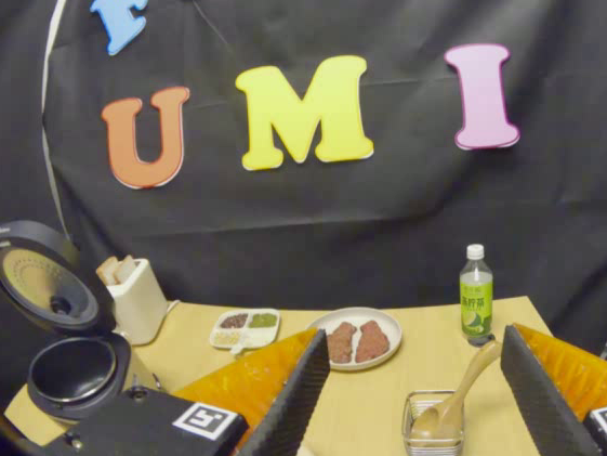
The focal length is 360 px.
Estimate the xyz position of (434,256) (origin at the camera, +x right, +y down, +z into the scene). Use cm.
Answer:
(34.7, 9.0, 88.4)

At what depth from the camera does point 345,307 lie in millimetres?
994

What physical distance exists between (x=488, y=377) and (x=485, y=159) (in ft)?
1.965

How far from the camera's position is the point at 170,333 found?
0.830 metres

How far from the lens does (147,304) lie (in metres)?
0.814

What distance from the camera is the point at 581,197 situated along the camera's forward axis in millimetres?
703

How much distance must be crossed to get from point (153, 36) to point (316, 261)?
92.1 centimetres

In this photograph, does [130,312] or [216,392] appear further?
[130,312]

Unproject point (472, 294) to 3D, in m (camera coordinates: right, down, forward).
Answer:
(0.295, 0.143, 0.564)

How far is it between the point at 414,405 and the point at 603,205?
793 millimetres

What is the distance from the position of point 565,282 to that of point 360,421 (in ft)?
2.420

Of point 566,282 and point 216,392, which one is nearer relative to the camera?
point 216,392

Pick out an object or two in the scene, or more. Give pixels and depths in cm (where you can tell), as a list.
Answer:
- plate (360,339): 67.7 cm
- wooden spoon (473,368): 36.8 cm
- white box (136,299): 76.0 cm
- small wire holder (433,429)

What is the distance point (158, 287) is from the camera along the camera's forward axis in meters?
0.910

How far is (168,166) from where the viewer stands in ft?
3.114

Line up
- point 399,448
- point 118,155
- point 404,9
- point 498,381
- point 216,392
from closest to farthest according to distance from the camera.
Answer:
point 216,392 → point 399,448 → point 498,381 → point 404,9 → point 118,155

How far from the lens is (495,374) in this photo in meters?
0.481

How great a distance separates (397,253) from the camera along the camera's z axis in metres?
0.909
